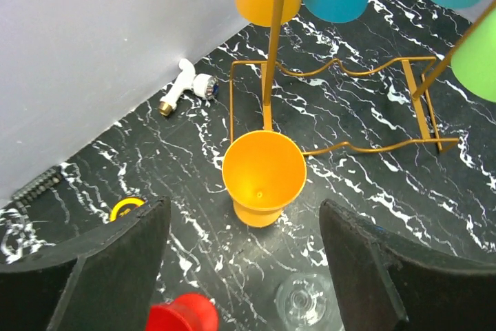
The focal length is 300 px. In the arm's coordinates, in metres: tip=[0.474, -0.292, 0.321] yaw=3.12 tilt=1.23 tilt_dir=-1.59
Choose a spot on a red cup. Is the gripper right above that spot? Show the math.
Red cup: at (185, 314)
Spot straight below the gripper: (242, 252)
Error right in the picture ≈ -0.053 m
Error up in the picture ≈ -0.066 m
Picture right, in the arm's axes = (cos(yaw), sin(yaw)) = (cos(3.12), sin(3.12)) = (-1.000, 0.022)
Picture up, in the arm's axes = (-sin(yaw), cos(yaw)) = (-0.022, -1.000)
Move = error right × picture right + error up × picture up = -0.053 × (-1.000, 0.022) + (-0.066) × (-0.022, -1.000) = (0.054, 0.065) m
Target = tip + move = (0.474, -0.292) + (0.054, 0.065) = (0.528, -0.227) m
Length of the move = √(0.054² + 0.065²) = 0.085 m
Lined up (within 0.02 m)? 0.085 ≥ 0.02, so no
